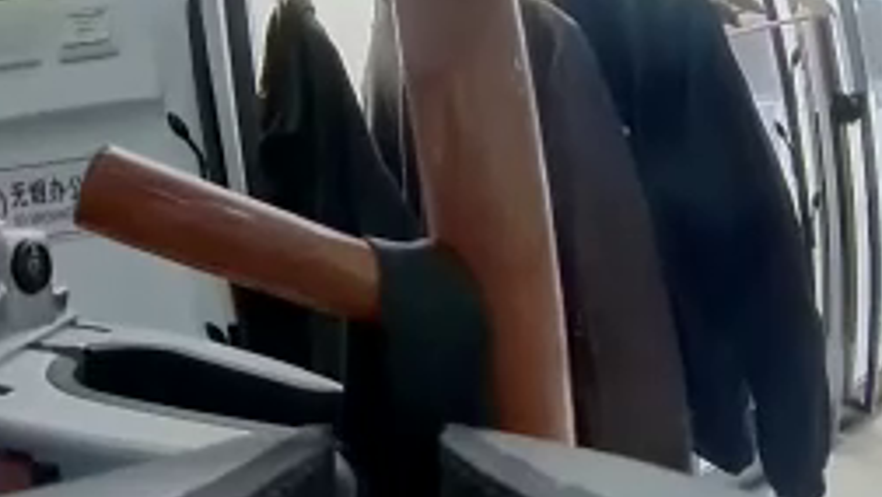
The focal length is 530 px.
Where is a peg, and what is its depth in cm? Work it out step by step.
Location: (211, 222)
Edges: (219, 277), (248, 198)
Span in pixels = sqrt((248 - 219)^2 + (277 - 198)^2) = 84 px
Real span ≈ 1.7 cm
Depth = focal length * real span / span in pixels = 530 * 1.7 / 84 = 10.7 cm
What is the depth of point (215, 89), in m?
0.688
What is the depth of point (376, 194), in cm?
47.3
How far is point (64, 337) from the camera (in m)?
0.159
